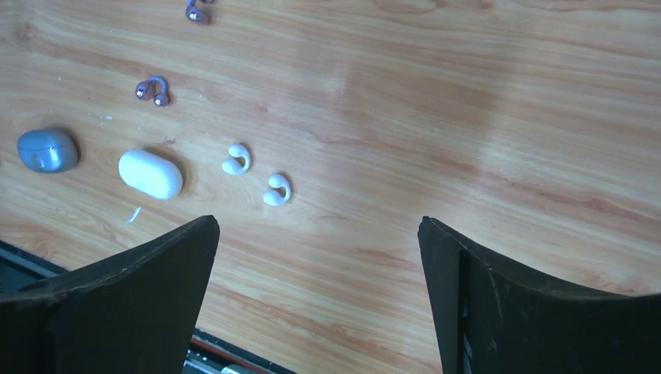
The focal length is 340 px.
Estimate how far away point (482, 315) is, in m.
0.082
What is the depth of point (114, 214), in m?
0.374
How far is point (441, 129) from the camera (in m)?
0.252
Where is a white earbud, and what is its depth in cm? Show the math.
Position in the image: (232, 167)
Edge pixels: (231, 175), (244, 146)
Size in the image = √((244 − 231)² + (175 − 146)²) = 32 px
Actual size ≈ 2.8 cm
Depth = focal length × actual size ÷ size in the image = 340 × 2.8 ÷ 32 = 29.7 cm
